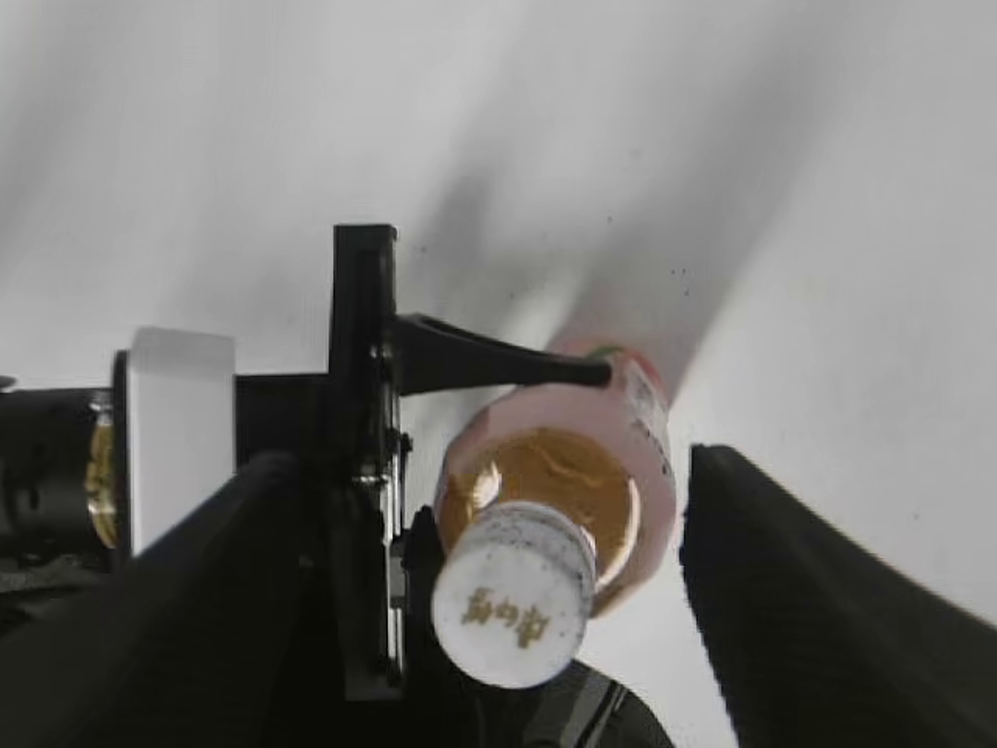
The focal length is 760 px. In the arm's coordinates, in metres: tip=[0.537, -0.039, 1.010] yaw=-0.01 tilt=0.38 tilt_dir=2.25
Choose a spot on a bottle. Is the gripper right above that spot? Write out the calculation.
Bottle: at (569, 564)
Going straight down, the gripper lands at: (552, 419)
Gap right in the picture ≈ 0.010 m
Gap up in the picture ≈ -0.015 m
Picture right, in the arm's axes = (cos(yaw), sin(yaw)) = (cos(-0.01), sin(-0.01)) = (1.000, -0.010)
Picture up, in the arm's axes = (-sin(yaw), cos(yaw)) = (0.010, 1.000)
Move = gap right × picture right + gap up × picture up = 0.010 × (1.000, -0.010) + (-0.015) × (0.010, 1.000) = (0.010, -0.015) m
Target = tip + move = (0.537, -0.039) + (0.010, -0.015) = (0.547, -0.054) m
Distance to move = √(0.010² + (-0.015)²) = 0.018 m
Lined up (within 0.02 m)? 0.018 < 0.02, so yes
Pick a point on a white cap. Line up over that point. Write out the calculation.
White cap: at (517, 577)
Going straight down, the gripper lands at: (552, 419)
Gap right in the picture ≈ 0.001 m
Gap up in the picture ≈ -0.017 m
Picture right, in the arm's axes = (cos(yaw), sin(yaw)) = (cos(-0.01), sin(-0.01)) = (1.000, -0.010)
Picture up, in the arm's axes = (-sin(yaw), cos(yaw)) = (0.010, 1.000)
Move = gap right × picture right + gap up × picture up = 0.001 × (1.000, -0.010) + (-0.017) × (0.010, 1.000) = (0.001, -0.017) m
Target = tip + move = (0.537, -0.039) + (0.001, -0.017) = (0.538, -0.056) m
Distance to move = √(0.001² + (-0.017)²) = 0.017 m
Lined up before moving (within 0.02 m)? 0.017 < 0.02, so yes
